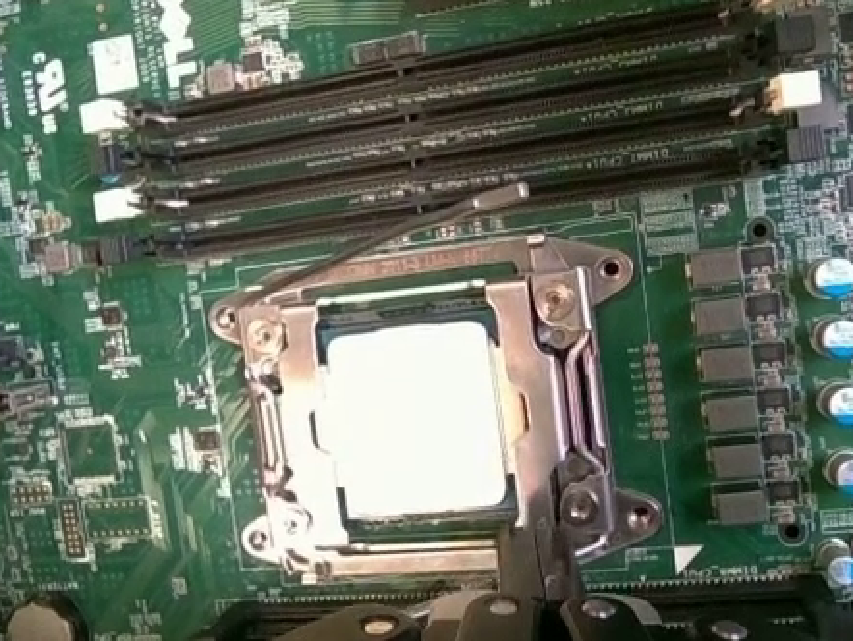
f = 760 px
the socketed cpu near <415, 418> how wide
1.7 inches.
Tell me how far into the scene the socketed cpu near <415, 418> sits, measured from the camera.
6.7 inches.
